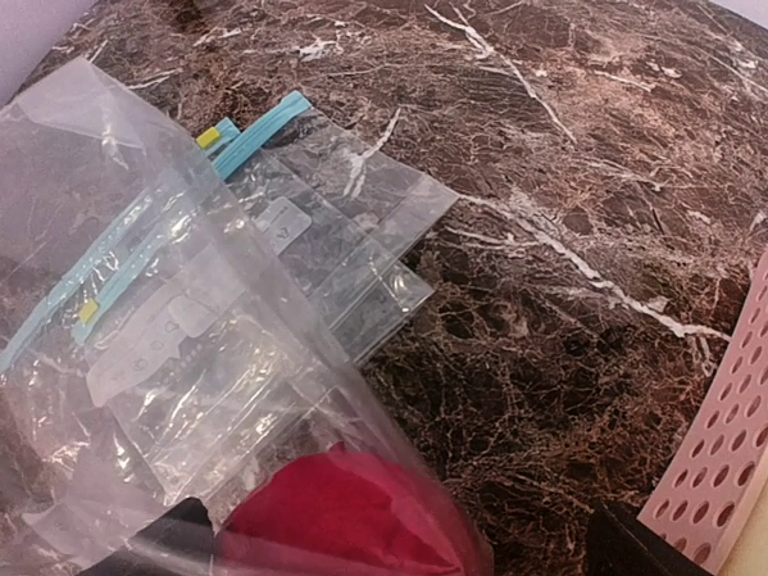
offset from gripper axis to the pink basket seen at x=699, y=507: 102 mm to the right, 24 mm down
axial distance tip to the pink basket: 13 mm
